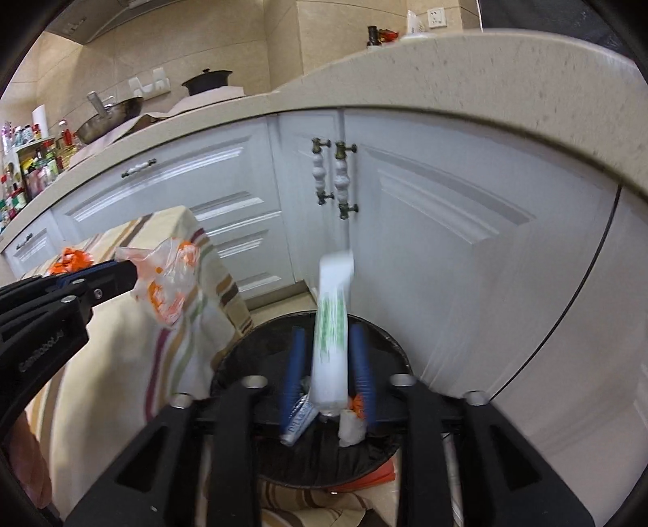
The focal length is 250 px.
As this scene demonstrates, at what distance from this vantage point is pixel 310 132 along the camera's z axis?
424 millimetres

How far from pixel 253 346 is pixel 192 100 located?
0.776 meters

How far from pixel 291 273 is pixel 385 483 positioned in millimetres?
784

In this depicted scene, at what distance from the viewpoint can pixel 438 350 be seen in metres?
0.276

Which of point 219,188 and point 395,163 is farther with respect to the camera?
point 219,188

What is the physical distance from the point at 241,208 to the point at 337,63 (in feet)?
1.923

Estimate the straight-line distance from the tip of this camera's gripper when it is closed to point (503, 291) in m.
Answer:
0.149

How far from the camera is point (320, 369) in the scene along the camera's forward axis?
11.1 centimetres

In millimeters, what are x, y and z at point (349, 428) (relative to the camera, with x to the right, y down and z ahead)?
(30, 213, 294)

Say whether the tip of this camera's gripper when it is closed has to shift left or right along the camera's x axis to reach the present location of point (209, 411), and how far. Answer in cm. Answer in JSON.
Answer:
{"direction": "left", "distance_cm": 4.0}

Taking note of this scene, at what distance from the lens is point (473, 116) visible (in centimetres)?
11.5

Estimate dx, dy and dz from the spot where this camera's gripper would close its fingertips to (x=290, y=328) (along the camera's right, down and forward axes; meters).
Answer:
(-0.059, 0.052, 0.260)

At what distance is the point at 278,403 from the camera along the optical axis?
0.072m

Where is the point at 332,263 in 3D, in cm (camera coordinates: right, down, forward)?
(0.4, -0.6, 16.4)

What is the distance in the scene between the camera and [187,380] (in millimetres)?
230

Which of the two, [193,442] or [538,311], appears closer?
[193,442]

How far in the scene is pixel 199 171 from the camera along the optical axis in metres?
0.596

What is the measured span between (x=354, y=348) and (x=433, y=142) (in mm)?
185

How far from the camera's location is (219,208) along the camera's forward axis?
691mm

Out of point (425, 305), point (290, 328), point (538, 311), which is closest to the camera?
point (538, 311)

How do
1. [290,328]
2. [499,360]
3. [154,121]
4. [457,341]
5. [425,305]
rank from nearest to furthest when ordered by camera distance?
[499,360] < [457,341] < [425,305] < [290,328] < [154,121]

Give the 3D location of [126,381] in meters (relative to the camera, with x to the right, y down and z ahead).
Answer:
(-0.166, 0.090, 0.140)

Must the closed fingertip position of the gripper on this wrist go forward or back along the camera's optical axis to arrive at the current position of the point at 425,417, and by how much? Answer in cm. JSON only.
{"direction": "back", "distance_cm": 7.0}

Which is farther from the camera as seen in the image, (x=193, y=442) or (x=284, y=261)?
(x=284, y=261)

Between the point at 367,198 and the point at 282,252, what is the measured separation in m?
0.593

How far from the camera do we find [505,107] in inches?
3.41
